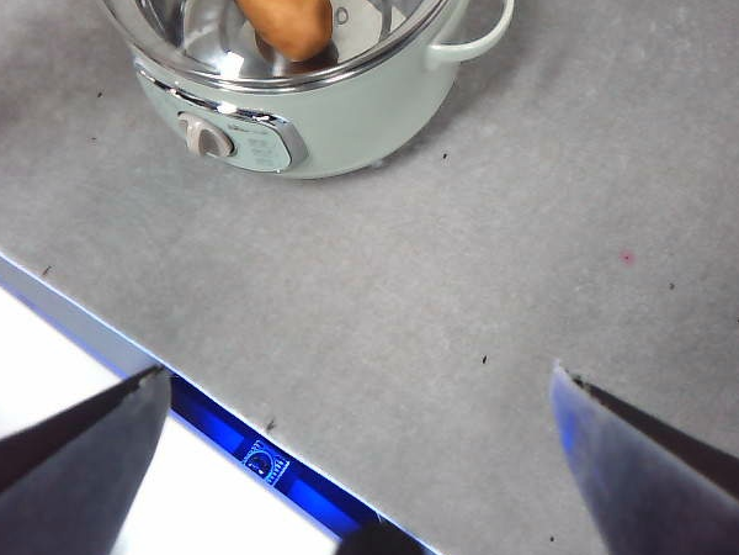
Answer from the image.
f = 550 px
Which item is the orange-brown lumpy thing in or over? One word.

Pot

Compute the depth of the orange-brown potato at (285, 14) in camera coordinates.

Roughly 0.371 meters from the viewpoint.

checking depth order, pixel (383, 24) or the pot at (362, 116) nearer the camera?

The pot at (362, 116) is closer to the camera.

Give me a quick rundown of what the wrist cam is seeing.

A pale green electric pot with a dial on its front sits on a grey surface, with an orange-brown item showing at the top of the frame. Dark gripper fingers poke in from the lower left and lower right. Past the surface's edge at the lower left there's a bright white area and a strip of blue.

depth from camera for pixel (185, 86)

Approximately 0.334 meters.

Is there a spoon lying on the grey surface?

No, no spoon there.

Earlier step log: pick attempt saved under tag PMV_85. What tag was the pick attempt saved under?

PMV_85

